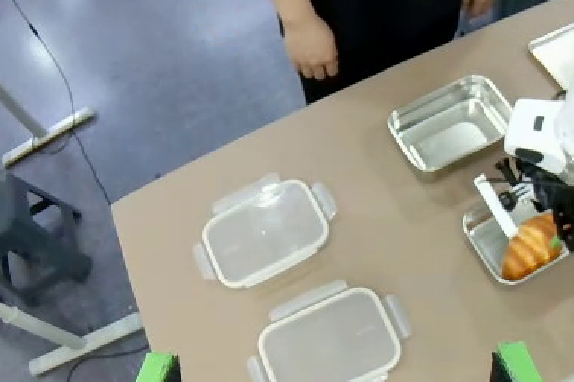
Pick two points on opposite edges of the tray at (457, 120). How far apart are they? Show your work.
Actual size ≈ 18.4 cm
Edge pixels: (402, 149), (503, 99)
Apparent size = √((503 - 402)² + (149 - 99)²) = 113 px
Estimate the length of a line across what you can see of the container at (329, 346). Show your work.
Actual size ≈ 24.1 cm
Edge pixels: (251, 380), (404, 312)
Apparent size = √((404 - 251)² + (380 - 312)²) = 167 px
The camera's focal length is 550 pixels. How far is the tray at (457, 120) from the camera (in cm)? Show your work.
Distance = focal length × actual size / apparent size = 550 × 18.4 / 113 = 89.6 cm
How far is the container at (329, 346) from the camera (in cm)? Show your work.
Distance = focal length × actual size / apparent size = 550 × 24.1 / 167 = 79.4 cm
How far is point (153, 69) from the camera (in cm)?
228.5
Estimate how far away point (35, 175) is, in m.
2.152
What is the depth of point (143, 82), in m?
2.258
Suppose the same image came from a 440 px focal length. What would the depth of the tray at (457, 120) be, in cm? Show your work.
Distance = focal length × actual size / apparent size = 440 × 18.4 / 113 = 71.6 cm
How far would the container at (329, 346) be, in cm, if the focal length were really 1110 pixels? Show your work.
Distance = focal length × actual size / apparent size = 1110 × 24.1 / 167 = 160.2 cm
